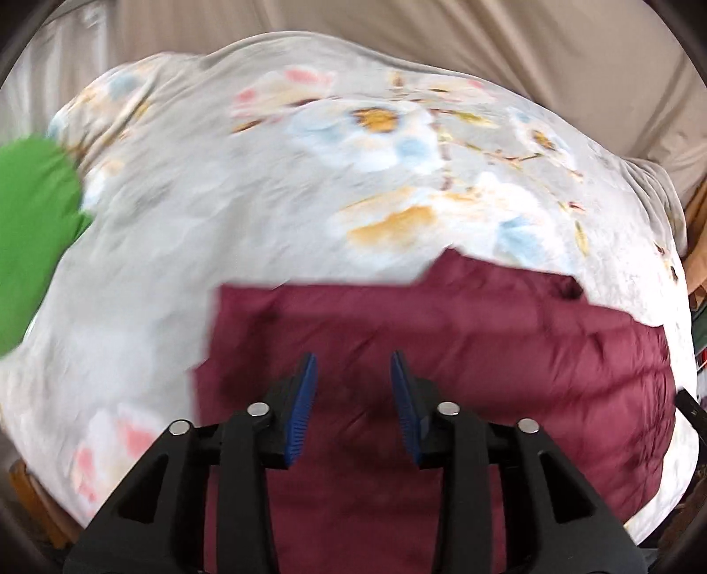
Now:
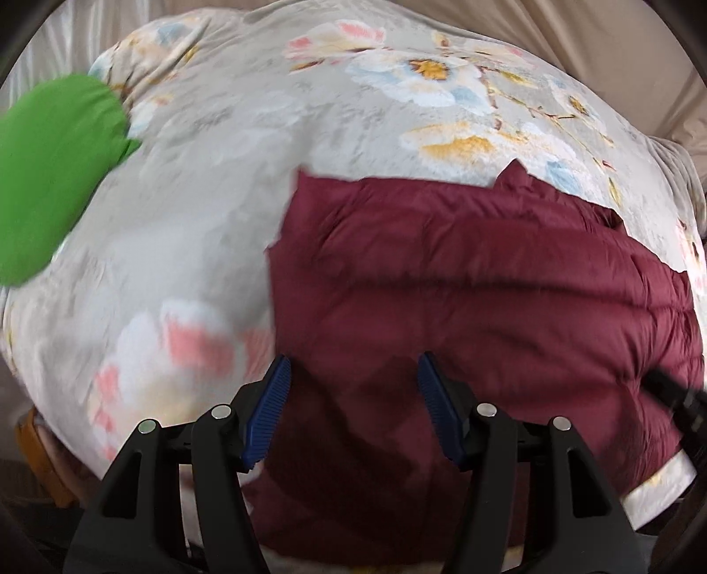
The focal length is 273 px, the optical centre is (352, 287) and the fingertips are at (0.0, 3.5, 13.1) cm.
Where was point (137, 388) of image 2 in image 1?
[108, 471]
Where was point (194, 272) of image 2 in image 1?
[138, 378]
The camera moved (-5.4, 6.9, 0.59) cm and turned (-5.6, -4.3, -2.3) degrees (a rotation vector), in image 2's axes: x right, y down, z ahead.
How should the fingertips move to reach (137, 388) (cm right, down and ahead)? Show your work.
Same point in image 1: (108, 471)
Lens distortion: too large to triangulate
Depth ~ 15.5 cm
Right of the camera ~ -17.1 cm
Down from the camera ~ 8.1 cm
Offset = (right, down, depth) - fingertips = (-17.1, 8.1, 15.5) - (0.0, 3.5, 13.1) = (-17.1, 4.6, 2.4) cm
Would the fingertips close on that exact spot? no
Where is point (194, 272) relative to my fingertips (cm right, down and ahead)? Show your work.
Same point in image 1: (138, 378)
Lens distortion: too large to triangulate
Depth ~ 19.7 cm
Right of the camera ~ -12.9 cm
Down from the camera ~ -1.2 cm
Offset = (right, down, depth) - fingertips = (-12.9, -1.2, 19.7) - (0.0, 3.5, 13.1) = (-12.9, -4.7, 6.6) cm
Would the fingertips close on that exact spot? no
